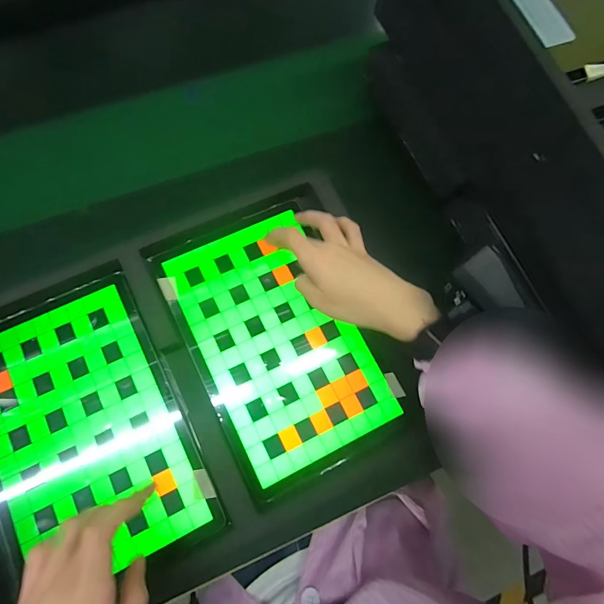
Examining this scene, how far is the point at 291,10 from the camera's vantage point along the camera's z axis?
54.7 cm

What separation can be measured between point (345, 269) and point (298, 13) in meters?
0.476

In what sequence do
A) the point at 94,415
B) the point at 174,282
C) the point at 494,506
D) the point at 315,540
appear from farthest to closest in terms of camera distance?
1. the point at 315,540
2. the point at 174,282
3. the point at 94,415
4. the point at 494,506

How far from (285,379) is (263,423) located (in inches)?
1.80

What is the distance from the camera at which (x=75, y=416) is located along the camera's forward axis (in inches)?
11.47

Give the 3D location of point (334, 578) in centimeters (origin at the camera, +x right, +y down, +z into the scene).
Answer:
(3.3, 28.6, 34.5)

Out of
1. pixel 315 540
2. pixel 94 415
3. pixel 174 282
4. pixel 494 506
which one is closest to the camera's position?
pixel 494 506

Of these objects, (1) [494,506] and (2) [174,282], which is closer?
(1) [494,506]

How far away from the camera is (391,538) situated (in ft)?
1.261

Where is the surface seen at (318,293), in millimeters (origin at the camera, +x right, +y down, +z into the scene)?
(13, -6, 297)

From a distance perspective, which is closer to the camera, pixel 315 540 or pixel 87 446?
pixel 87 446

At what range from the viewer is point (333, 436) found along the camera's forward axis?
12.50 inches

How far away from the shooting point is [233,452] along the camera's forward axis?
29.8 cm

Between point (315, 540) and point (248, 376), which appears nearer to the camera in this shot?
point (248, 376)

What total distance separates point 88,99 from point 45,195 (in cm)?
16.0

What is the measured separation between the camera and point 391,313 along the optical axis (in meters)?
0.278

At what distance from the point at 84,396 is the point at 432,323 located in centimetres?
30.3

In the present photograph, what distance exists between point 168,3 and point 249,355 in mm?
519

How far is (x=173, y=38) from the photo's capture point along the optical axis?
1.757 ft

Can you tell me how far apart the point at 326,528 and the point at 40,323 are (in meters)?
0.376

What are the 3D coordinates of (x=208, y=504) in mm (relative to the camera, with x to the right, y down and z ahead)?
(-80, 175, 284)

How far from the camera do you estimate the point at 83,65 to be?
50.2 cm

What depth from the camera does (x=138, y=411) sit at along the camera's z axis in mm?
300
